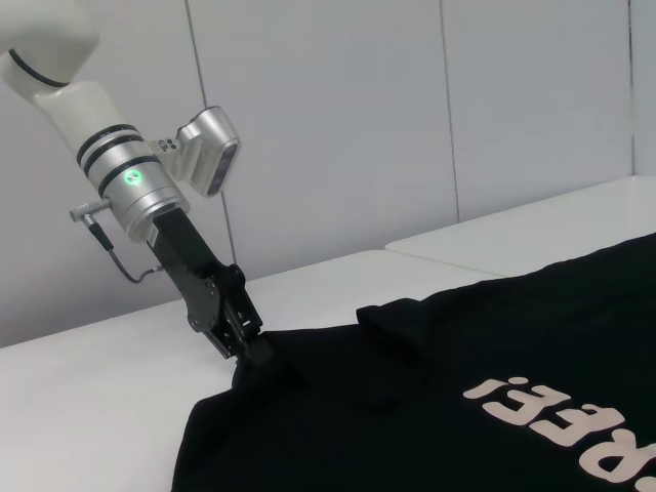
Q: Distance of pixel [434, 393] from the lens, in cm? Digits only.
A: 44.8
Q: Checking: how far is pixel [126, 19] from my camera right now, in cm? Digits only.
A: 79.0
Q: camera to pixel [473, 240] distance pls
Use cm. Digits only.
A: 90.0
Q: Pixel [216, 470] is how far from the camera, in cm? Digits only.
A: 38.2
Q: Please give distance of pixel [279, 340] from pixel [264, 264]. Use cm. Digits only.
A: 38.8
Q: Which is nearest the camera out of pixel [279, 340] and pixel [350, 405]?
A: pixel [350, 405]
